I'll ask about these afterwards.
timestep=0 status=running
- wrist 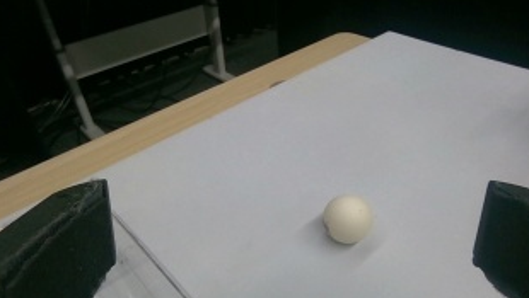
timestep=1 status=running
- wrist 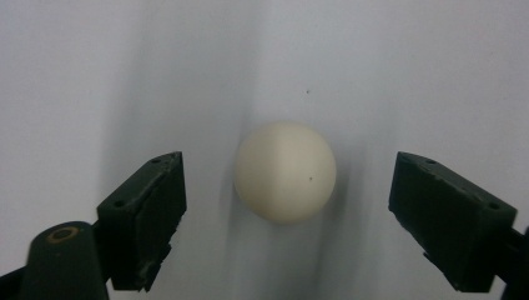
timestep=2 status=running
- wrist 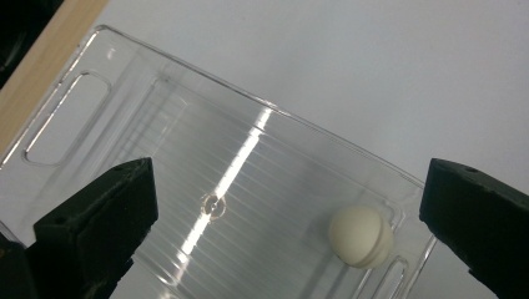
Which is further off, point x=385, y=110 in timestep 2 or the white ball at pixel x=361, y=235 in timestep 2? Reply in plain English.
Probably point x=385, y=110 in timestep 2.

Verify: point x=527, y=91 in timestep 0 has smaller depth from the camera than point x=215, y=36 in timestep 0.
Yes

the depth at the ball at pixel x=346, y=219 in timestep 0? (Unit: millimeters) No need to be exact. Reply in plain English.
290 mm from the camera.

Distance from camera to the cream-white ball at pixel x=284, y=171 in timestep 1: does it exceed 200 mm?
No

